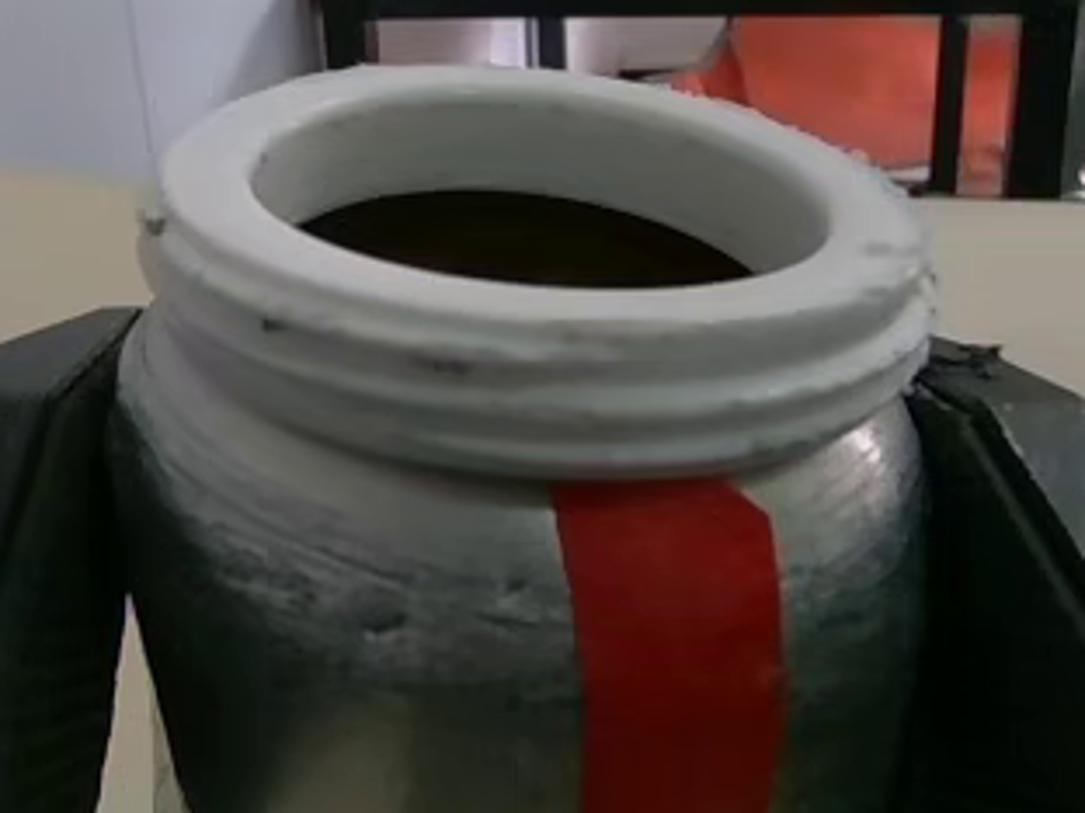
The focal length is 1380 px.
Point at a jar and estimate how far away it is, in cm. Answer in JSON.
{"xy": [533, 581], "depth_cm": 6.4}
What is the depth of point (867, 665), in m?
0.070
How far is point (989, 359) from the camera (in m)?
0.081
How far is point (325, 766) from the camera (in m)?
0.070
